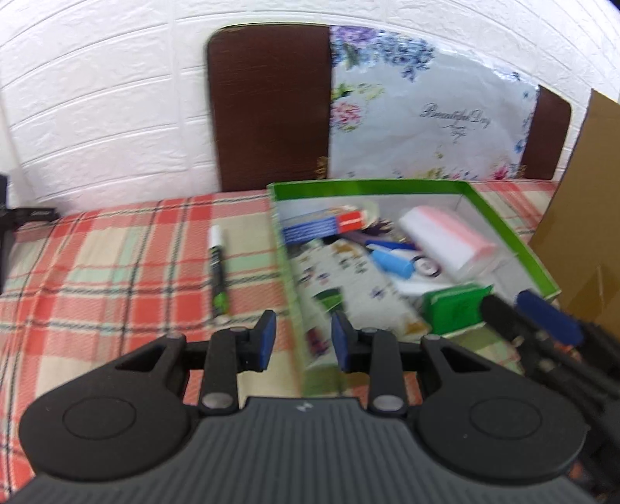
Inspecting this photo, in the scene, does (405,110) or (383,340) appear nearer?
(383,340)

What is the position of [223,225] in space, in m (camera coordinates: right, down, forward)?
(-0.105, -0.033, 0.376)

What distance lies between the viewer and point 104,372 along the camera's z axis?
6.1cm

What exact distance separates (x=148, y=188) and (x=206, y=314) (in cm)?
27.4

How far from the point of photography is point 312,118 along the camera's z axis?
390 millimetres

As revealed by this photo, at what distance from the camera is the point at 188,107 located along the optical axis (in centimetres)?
35.6

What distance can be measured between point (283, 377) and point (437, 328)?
14.0 centimetres

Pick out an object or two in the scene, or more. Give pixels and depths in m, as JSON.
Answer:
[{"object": "green packet", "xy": [457, 310], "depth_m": 0.228}, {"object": "dark brown board", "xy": [271, 109], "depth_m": 0.371}, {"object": "pink strip", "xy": [460, 230], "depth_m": 0.276}, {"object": "marker", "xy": [218, 279], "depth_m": 0.292}, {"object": "desk", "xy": [97, 279], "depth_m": 0.290}, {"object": "light-blue cylinder", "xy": [391, 262], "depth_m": 0.252}]

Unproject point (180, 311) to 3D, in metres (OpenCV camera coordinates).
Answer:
(-0.124, 0.063, 0.273)

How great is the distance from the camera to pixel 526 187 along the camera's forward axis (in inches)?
20.04

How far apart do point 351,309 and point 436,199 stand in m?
0.24

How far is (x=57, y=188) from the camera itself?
0.37 metres

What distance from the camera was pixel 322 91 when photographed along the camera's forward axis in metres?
0.36

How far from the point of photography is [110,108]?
319 millimetres

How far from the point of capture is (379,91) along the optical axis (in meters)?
0.37

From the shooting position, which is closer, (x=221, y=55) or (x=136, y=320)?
(x=136, y=320)

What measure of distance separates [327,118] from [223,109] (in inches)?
5.95

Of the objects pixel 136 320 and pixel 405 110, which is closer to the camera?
pixel 136 320
